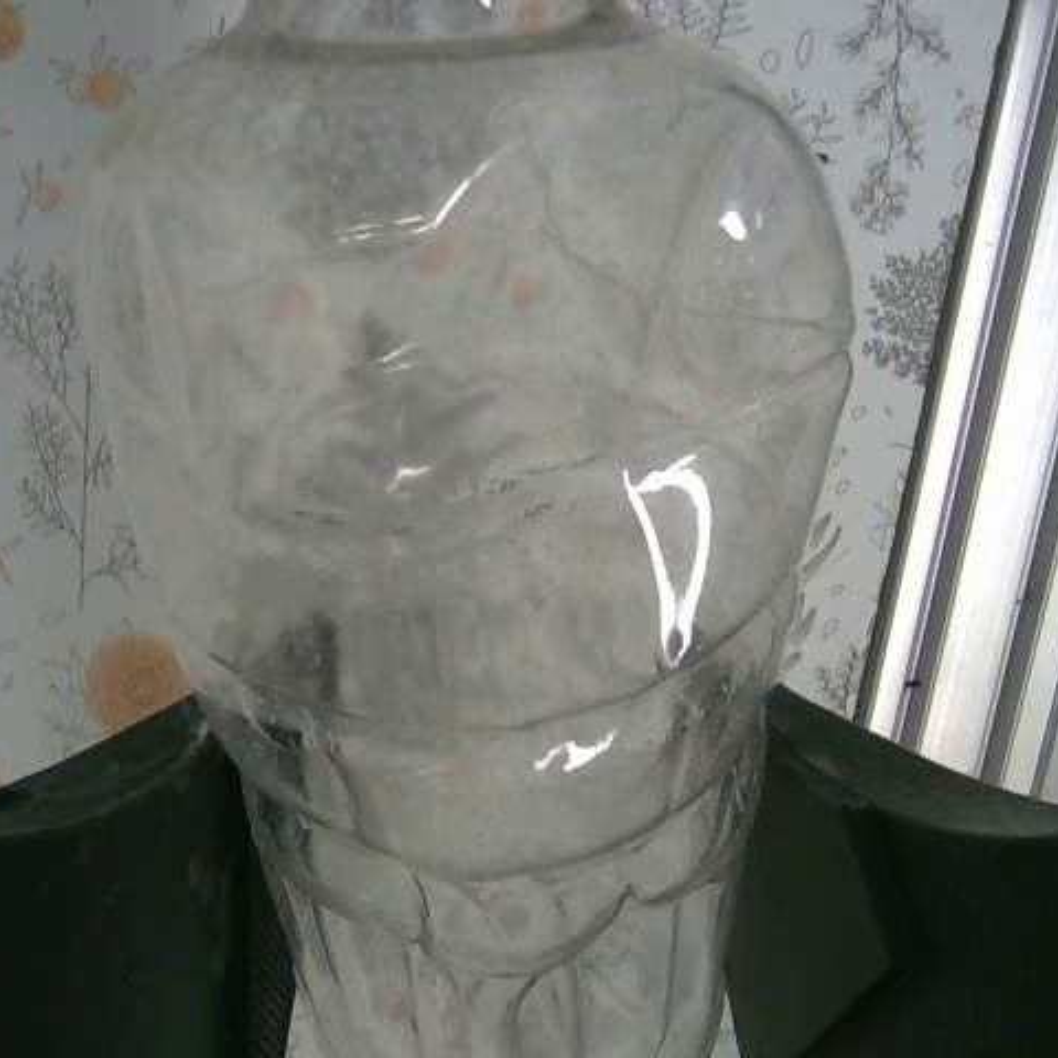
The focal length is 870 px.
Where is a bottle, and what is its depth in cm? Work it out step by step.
Location: (466, 287)
Endpoints: (135, 529), (805, 529)
Size in the image = 805 - 135 = 670 px
True size ~ 23.8 cm
Distance = focal length * true size / size in the image = 870 * 23.8 / 670 = 30.9 cm
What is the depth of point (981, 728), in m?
0.293
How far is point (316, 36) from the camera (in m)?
0.290
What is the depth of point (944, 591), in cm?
28.9
